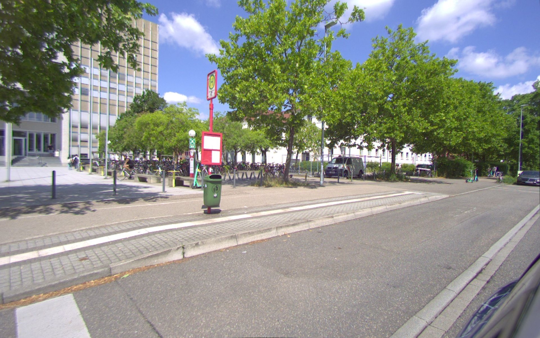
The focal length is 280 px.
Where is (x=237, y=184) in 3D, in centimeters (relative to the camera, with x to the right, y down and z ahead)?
(-158, 100, 1546)

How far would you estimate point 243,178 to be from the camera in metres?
22.1

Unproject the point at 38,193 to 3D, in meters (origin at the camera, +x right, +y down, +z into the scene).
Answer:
(-8.59, 1.00, 10.54)

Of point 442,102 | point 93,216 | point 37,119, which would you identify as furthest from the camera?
point 37,119

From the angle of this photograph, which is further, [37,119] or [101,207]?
[37,119]

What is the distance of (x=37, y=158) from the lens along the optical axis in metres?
36.5

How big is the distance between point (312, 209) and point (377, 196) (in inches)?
177

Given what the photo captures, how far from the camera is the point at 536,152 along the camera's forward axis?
31981mm

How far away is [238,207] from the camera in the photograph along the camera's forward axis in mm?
7537

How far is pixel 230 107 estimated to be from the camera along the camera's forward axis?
1549 centimetres

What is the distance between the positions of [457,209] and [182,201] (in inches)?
359

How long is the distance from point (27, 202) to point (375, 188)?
14.0 metres

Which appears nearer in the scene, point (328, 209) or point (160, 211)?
point (160, 211)

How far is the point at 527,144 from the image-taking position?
31.8m

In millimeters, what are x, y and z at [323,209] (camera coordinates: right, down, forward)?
(1555, 1140, 7583)

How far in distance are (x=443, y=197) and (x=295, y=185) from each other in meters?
6.78

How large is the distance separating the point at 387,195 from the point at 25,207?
11.6m

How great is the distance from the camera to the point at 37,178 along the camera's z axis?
19486mm

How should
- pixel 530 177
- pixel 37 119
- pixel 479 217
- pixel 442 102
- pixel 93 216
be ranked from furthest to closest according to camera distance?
pixel 37 119, pixel 530 177, pixel 442 102, pixel 479 217, pixel 93 216

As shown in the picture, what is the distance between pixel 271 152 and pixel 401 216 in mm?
38702

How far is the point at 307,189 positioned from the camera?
1235 cm

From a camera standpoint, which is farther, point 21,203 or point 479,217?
point 479,217

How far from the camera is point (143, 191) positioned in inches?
432
